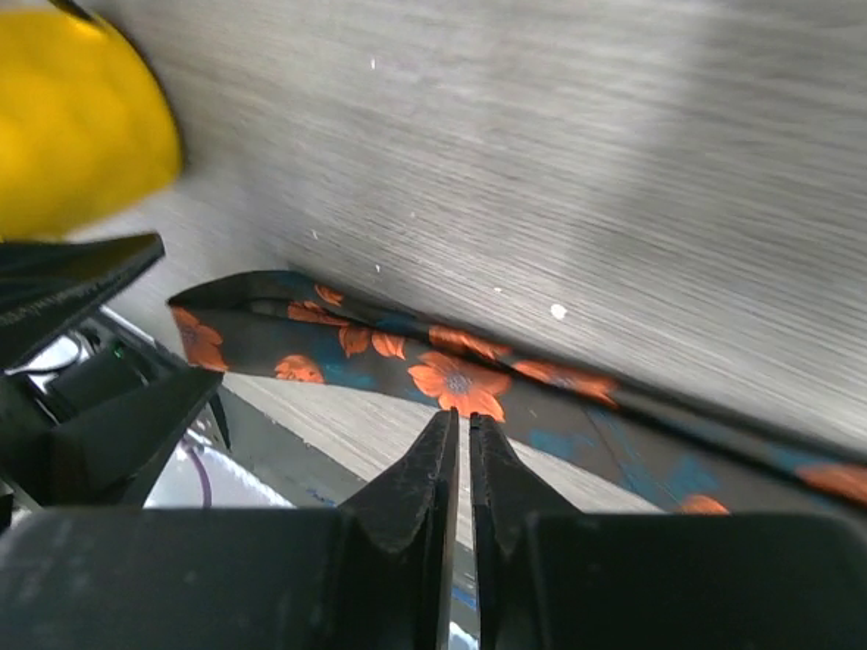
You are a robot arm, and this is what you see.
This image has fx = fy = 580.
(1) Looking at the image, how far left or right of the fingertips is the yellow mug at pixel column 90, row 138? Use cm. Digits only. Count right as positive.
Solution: -15
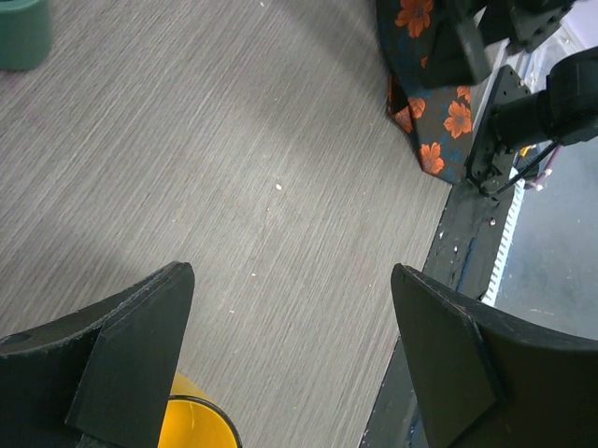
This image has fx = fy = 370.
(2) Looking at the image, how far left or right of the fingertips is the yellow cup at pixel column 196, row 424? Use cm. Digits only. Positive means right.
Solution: -7
